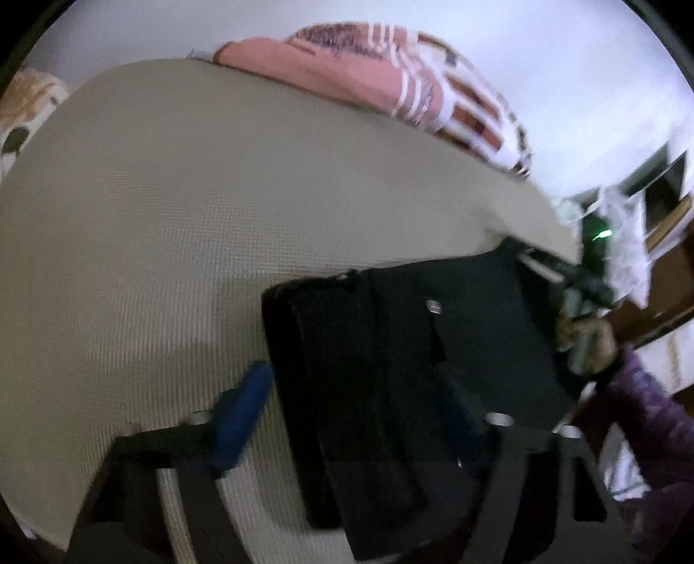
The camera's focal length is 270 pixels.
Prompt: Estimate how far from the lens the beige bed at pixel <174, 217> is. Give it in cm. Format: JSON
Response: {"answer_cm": 15.5}

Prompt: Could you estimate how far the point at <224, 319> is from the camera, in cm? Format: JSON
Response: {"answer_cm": 14.8}

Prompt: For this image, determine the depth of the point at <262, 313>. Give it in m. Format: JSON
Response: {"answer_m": 0.158}

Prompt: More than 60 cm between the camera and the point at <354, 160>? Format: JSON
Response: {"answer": false}

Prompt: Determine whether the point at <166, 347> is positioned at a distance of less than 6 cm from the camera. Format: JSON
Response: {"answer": false}

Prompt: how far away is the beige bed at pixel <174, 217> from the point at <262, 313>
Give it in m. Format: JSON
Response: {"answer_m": 0.097}

